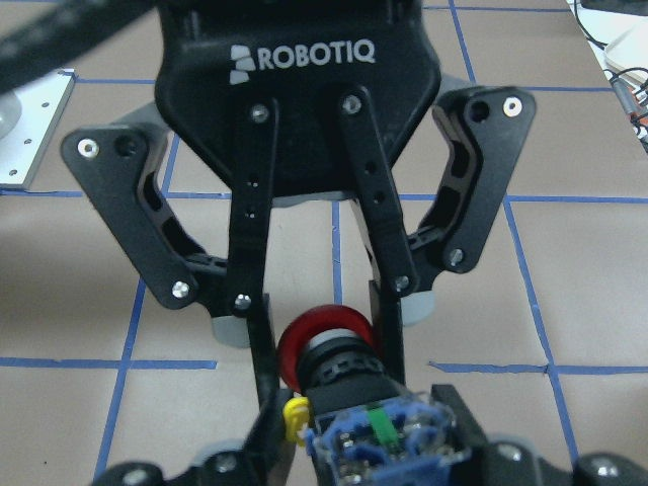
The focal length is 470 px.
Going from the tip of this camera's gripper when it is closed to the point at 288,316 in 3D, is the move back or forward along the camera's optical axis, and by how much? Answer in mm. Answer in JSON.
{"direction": "forward", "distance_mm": 392}

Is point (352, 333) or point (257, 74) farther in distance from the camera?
point (352, 333)

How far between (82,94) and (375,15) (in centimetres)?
77.2

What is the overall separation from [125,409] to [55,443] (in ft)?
0.235

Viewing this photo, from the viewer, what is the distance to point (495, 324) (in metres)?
0.551

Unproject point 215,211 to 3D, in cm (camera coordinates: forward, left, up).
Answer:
(63.6, 15.0, 4.3)

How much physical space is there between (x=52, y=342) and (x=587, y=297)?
2.071 feet

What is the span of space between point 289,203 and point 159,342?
1.443ft

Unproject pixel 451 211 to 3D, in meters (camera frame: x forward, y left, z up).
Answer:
(0.160, -0.042, 0.011)

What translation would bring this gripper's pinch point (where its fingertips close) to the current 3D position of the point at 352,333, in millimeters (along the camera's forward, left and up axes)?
(8, 2, 25)

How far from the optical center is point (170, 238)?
0.510ft

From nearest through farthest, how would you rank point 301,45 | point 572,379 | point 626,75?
point 301,45
point 572,379
point 626,75

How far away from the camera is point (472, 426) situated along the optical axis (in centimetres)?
12.0

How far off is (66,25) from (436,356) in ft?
1.641

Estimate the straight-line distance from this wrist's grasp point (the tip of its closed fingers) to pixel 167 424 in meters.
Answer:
0.390

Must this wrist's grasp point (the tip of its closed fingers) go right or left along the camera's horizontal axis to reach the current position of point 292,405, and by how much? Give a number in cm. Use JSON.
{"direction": "left", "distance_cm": 2.2}

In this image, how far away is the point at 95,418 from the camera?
486mm

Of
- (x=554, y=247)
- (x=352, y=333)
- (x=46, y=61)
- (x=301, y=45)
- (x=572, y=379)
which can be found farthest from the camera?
(x=554, y=247)

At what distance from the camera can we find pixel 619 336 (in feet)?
1.790

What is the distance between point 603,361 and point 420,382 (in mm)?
211

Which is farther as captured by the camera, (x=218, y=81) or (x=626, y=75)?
(x=626, y=75)

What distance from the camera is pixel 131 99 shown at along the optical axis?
29.69 inches

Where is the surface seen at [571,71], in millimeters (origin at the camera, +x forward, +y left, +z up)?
(815, -426, 298)

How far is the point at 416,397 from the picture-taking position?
131 millimetres

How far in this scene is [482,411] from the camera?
0.496 m

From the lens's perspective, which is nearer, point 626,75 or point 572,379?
point 572,379

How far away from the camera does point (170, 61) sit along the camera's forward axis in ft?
0.418
